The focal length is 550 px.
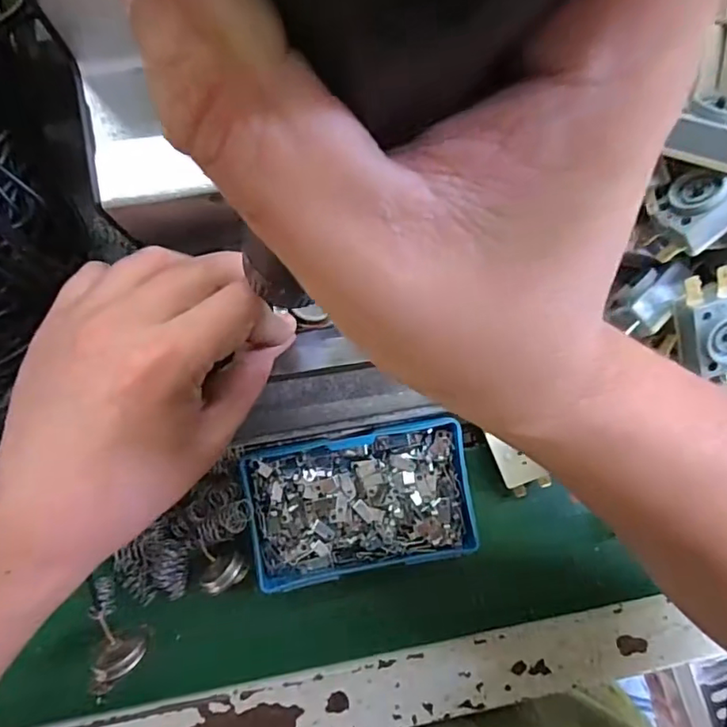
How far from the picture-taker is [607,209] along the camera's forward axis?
0.086 meters

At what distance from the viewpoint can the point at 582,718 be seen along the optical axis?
32.9 cm

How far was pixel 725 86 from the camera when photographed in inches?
9.51

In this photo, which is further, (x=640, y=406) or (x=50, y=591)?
(x=50, y=591)

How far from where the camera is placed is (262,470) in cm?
28.9

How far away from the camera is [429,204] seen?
0.079m

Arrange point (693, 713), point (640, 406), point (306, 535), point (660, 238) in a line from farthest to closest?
point (693, 713) → point (306, 535) → point (660, 238) → point (640, 406)

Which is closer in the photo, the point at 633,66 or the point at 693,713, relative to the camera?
the point at 633,66

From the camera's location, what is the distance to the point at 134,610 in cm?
29.0

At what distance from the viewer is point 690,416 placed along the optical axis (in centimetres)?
14.0

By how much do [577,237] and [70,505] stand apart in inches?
7.04

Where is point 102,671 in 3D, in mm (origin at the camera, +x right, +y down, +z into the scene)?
(-120, 141, 253)

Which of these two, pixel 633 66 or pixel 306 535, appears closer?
pixel 633 66

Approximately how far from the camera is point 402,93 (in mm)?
74

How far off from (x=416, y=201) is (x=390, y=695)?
0.980ft

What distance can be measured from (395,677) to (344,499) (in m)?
0.100

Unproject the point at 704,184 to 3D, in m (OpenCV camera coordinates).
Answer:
(0.153, -0.080, 0.247)

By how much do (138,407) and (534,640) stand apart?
0.251 metres

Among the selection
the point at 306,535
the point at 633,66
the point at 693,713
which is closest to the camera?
the point at 633,66

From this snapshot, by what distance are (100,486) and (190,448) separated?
0.106ft

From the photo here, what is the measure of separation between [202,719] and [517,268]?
30.5 cm

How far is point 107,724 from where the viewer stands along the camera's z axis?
286 millimetres

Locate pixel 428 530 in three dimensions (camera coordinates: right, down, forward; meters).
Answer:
(0.034, 0.089, 0.292)
